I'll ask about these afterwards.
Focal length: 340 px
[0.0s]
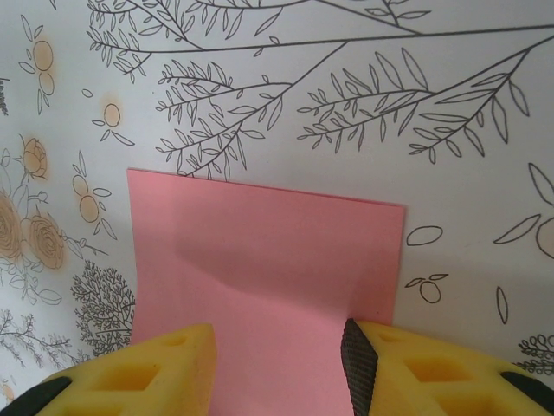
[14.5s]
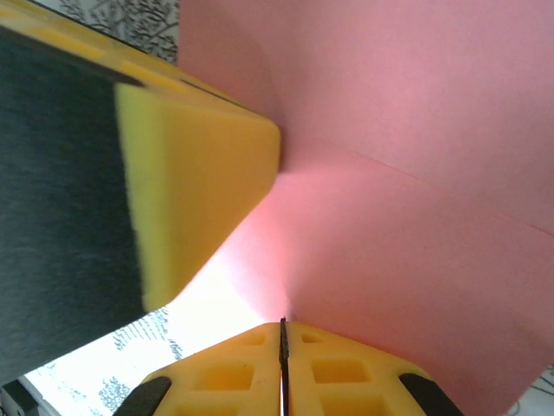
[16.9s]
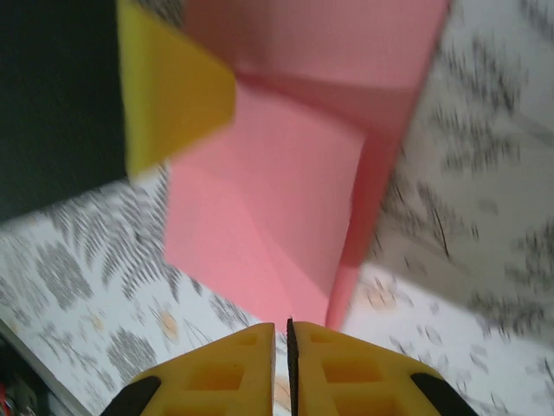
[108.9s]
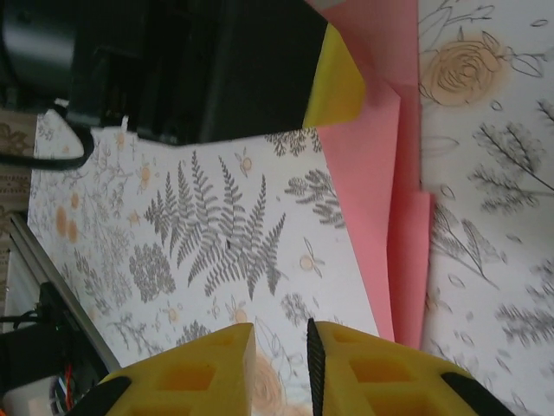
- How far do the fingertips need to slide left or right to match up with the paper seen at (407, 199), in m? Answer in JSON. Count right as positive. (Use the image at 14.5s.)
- {"right_m": 0.024}
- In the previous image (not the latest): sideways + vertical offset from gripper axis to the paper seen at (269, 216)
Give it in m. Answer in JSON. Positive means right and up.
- {"right_m": -0.005, "up_m": 0.013}
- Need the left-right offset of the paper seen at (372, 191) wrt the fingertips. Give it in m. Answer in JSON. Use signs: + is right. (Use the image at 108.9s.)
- {"right_m": 0.043}
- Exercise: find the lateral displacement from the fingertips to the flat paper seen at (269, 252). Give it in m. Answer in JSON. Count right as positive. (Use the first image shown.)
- {"right_m": -0.004}
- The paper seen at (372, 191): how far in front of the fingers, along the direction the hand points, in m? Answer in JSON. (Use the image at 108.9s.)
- {"value_m": 0.078}
